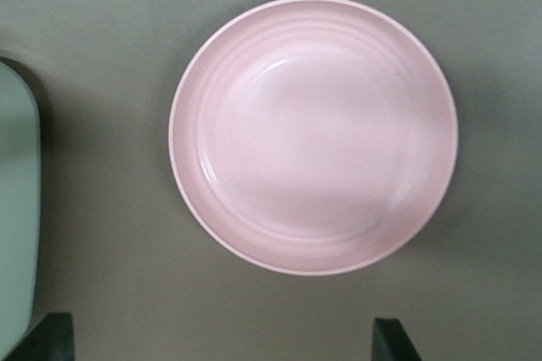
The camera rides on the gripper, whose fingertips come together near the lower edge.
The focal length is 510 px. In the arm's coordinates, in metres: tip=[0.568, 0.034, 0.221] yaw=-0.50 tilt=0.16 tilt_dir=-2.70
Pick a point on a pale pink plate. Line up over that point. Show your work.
Pale pink plate: pixel (314, 132)
Spot straight below the gripper: (269, 172)
Error right in the picture ≈ 0.032 m
Error up in the picture ≈ 0.030 m
Picture right, in the arm's axes = (cos(yaw), sin(yaw)) = (cos(-0.50), sin(-0.50)) = (0.878, -0.479)
Picture up, in the arm's axes = (-sin(yaw), cos(yaw)) = (0.479, 0.878)
Move = error right * picture right + error up * picture up = 0.032 * (0.878, -0.479) + 0.030 * (0.479, 0.878) = (0.042, 0.011) m
Goal = tip + move = (0.568, 0.034) + (0.042, 0.011) = (0.610, 0.045) m
Distance to move = sqrt(0.042^2 + 0.011^2) = 0.043 m
Lined up before the move (within 0.02 m)? 0.043 >= 0.02, so no
